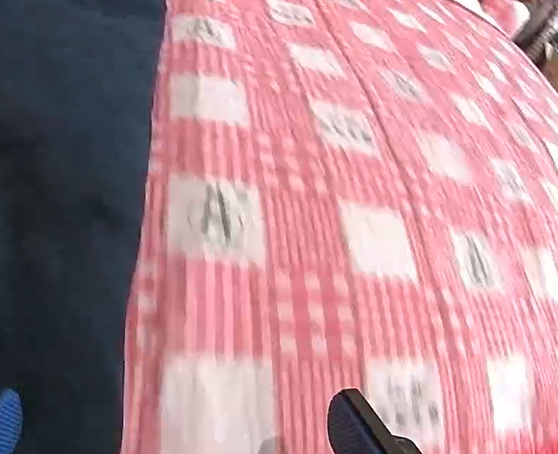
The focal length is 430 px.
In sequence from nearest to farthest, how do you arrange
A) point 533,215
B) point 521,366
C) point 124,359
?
point 124,359
point 521,366
point 533,215

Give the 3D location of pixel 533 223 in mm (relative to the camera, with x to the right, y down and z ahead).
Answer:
(198, -9, 286)

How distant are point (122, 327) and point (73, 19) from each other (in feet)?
0.564

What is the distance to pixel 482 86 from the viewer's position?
418 mm

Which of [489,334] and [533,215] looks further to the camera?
[533,215]

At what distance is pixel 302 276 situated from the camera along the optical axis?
17.6 centimetres

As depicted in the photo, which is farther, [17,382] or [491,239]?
[491,239]

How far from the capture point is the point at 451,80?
0.384 meters

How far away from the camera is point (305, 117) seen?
0.243m

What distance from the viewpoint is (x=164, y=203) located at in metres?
0.170

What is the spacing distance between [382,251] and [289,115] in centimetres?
9.3

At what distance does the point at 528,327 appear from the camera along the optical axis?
0.219 meters

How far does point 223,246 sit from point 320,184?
68mm

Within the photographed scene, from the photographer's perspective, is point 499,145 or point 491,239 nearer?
point 491,239

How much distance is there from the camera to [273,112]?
0.234 m

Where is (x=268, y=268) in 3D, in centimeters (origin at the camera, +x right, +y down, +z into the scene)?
(-0.4, 1.7, 17.2)

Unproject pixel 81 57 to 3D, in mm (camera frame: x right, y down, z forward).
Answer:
(-90, -85, 180)

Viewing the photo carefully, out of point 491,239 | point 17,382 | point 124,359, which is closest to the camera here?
point 17,382

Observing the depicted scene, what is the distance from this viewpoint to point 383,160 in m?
0.247

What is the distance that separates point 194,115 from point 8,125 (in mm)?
93

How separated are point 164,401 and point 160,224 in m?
0.070

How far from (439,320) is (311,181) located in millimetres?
92

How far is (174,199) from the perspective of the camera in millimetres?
173
